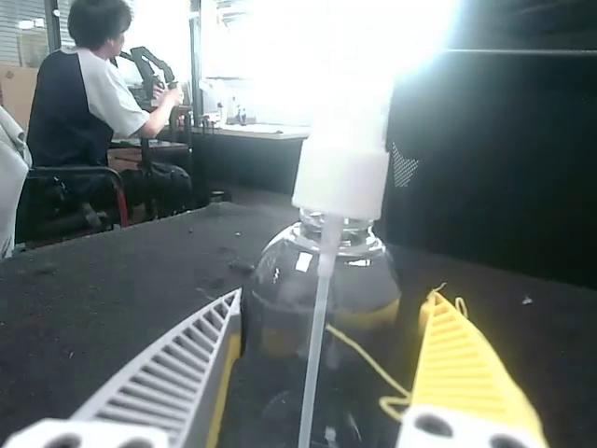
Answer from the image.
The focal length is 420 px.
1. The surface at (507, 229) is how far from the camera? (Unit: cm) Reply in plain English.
About 47.3cm from the camera.
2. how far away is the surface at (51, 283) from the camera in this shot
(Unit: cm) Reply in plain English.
The surface at (51, 283) sits about 30.3cm away.
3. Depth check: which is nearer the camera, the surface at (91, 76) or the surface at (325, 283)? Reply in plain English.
the surface at (325, 283)
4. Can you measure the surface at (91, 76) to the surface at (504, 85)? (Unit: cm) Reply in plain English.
It's about 137.1cm.
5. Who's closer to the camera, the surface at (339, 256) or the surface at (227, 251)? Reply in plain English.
The surface at (339, 256) is closest.
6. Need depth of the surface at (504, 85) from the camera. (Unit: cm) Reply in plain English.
Looks like 42.1cm.
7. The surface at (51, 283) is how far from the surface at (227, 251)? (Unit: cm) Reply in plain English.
Just about 13.5cm.
